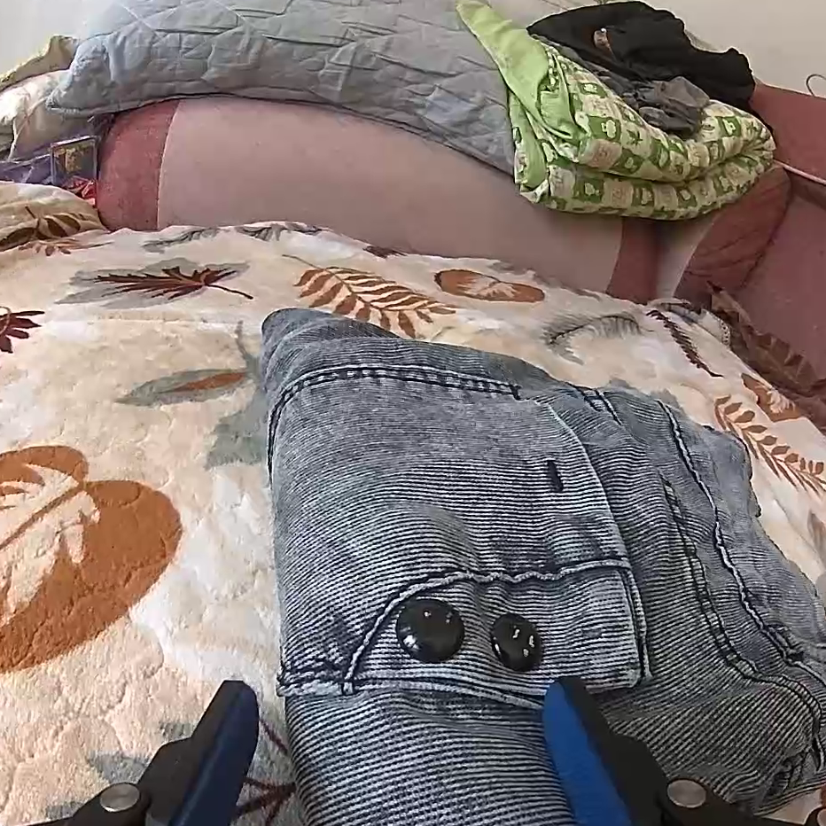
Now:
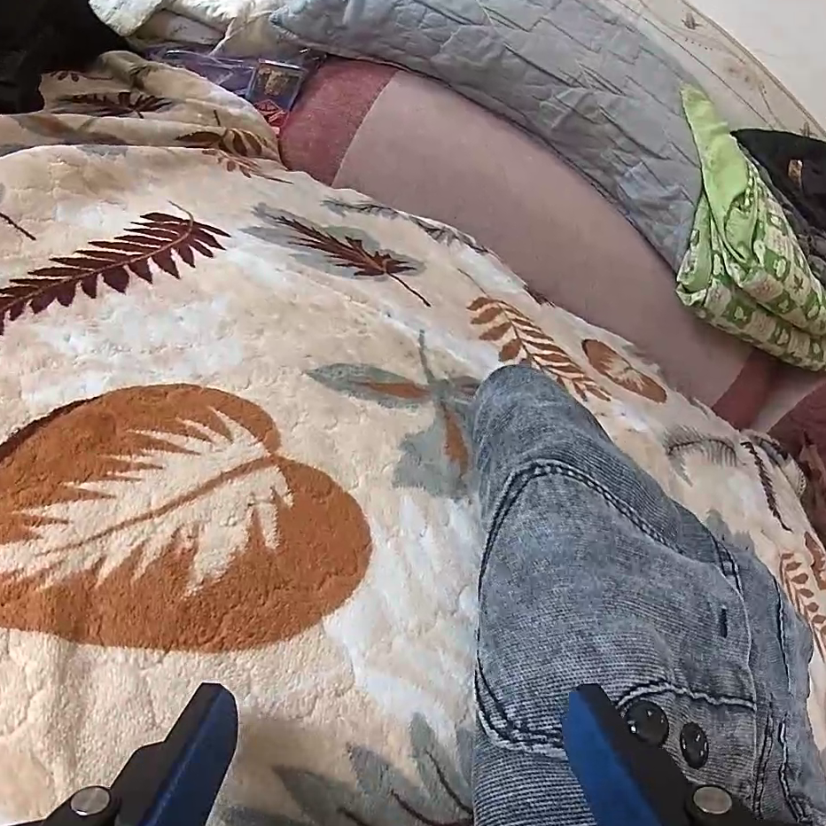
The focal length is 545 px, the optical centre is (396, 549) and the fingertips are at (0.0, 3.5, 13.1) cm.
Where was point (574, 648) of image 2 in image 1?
[327, 563]
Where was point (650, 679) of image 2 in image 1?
[429, 571]
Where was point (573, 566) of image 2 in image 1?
[322, 474]
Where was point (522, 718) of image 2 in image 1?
[290, 657]
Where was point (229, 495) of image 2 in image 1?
[39, 531]
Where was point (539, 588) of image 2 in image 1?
[291, 512]
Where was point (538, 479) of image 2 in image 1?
[287, 405]
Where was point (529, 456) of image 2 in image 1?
[283, 386]
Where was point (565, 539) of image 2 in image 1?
[312, 450]
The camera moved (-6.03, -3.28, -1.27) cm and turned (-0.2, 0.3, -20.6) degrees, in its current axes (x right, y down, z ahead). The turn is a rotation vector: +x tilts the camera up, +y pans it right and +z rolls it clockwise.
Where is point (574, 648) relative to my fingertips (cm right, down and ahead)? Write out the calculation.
Same point in image 1: (327, 563)
Lens distortion: small
Without the rotation = (327, 563) rotated by (0.2, -0.3, 20.6) degrees = (324, 535)
Parallax in x = 324 - 574 = -250 px
Pixels from centre = 324 - 396 = -72 px
Depth = (focal length · move right - pixels from centre · move ahead) / parallax = (545 · (-6.03) - (-72) · (-1.27)) / (-250) = (-3286.35 - 91.44) / (-250) = -3377.79 / (-250) = 13.5 cm
Right of the camera ≈ 4.6 cm
Down from the camera ≈ 2.6 cm
From the fingertips = (right, down, depth) - fingertips = (4.6, 2.6, 13.5) - (0.0, 3.5, 13.1) = (4.6, -0.9, 0.4) cm
Would closing now pinch that exact spot? maybe
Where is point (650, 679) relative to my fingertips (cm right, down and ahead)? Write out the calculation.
Same point in image 1: (429, 571)
Lens distortion: too large to triangulate
Depth by eye ≈ 13.6 cm
Right of the camera ≈ 7.0 cm
Down from the camera ≈ 3.6 cm
From the fingertips = (right, down, depth) - fingertips = (7.0, 3.6, 13.6) - (0.0, 3.5, 13.1) = (7.0, 0.1, 0.5) cm
Would closing now pinch that exact spot? no
